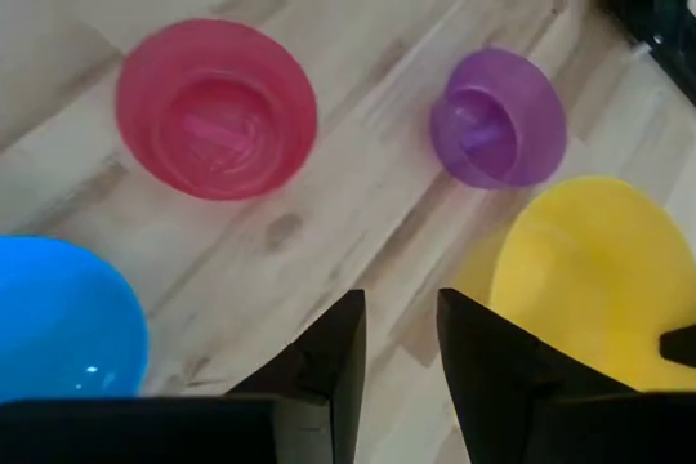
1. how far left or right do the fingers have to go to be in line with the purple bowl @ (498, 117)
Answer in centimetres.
10.8 centimetres to the right
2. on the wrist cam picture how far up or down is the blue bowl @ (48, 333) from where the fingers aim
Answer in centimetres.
8.2 centimetres down
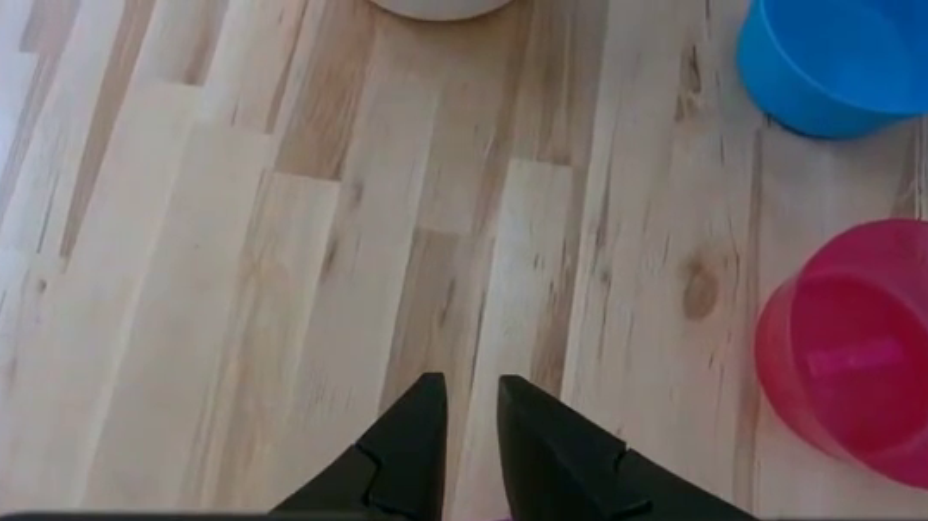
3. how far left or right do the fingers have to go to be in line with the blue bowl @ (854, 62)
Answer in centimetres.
23.3 centimetres to the right
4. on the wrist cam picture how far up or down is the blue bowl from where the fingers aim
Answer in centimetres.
8.2 centimetres up
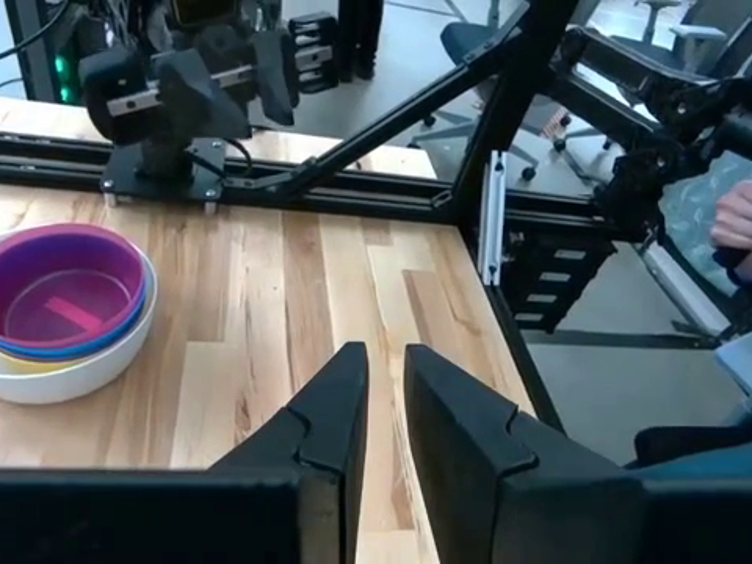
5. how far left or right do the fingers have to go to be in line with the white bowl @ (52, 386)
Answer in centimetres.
21.3 centimetres to the left
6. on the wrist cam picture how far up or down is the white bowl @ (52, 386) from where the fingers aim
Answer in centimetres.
12.9 centimetres down
